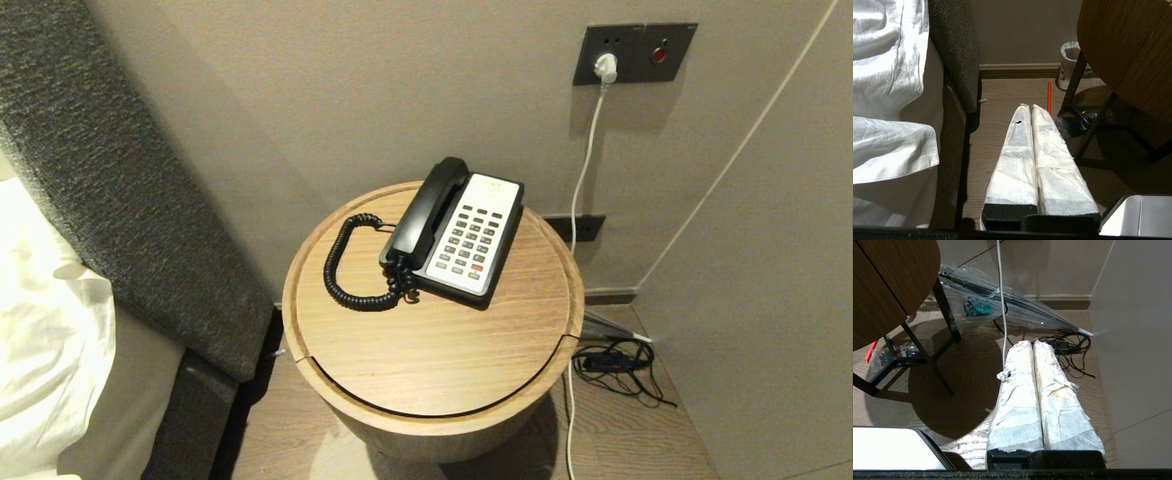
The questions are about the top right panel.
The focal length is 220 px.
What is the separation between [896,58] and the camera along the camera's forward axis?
271mm

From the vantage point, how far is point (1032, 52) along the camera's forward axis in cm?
85.1

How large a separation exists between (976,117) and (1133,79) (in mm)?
654

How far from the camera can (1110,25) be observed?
314 mm

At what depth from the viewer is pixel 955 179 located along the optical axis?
0.587 m

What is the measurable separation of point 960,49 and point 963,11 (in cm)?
13.4

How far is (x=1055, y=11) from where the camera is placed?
0.699 m

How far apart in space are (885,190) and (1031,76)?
81.5 cm

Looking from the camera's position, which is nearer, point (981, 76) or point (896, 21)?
point (896, 21)

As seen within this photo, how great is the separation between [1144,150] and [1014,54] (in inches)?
23.78

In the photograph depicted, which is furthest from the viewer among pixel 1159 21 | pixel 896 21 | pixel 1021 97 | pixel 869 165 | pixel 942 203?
pixel 1021 97

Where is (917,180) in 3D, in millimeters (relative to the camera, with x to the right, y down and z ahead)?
(-137, 87, 306)

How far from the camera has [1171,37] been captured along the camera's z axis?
25.4 centimetres

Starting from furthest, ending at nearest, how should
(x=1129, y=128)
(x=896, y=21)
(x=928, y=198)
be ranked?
(x=1129, y=128)
(x=928, y=198)
(x=896, y=21)

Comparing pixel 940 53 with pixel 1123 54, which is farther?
pixel 940 53

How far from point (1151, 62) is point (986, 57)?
68.3cm

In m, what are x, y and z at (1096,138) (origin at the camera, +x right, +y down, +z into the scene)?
(0.321, 0.070, 0.822)

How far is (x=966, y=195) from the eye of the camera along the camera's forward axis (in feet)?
2.376

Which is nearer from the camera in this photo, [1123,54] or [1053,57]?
[1123,54]

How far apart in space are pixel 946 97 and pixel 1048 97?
1.660 ft

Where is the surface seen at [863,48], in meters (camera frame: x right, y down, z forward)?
(-0.162, -0.077, 0.232)

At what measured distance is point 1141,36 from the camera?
28.0 cm

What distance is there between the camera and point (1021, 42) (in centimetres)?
80.9
